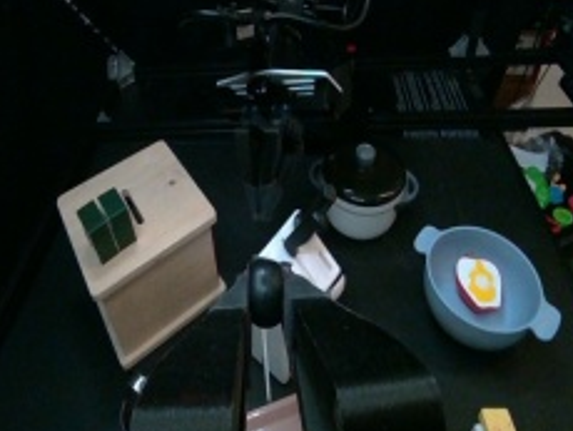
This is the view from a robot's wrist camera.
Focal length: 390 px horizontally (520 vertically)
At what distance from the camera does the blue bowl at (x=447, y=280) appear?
roughly 47 cm
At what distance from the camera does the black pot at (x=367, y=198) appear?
roughly 50 cm
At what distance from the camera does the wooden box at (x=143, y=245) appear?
roughly 42 cm
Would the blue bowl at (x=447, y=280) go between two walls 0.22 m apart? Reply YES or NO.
YES
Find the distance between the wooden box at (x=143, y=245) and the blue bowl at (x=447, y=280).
roughly 36 cm
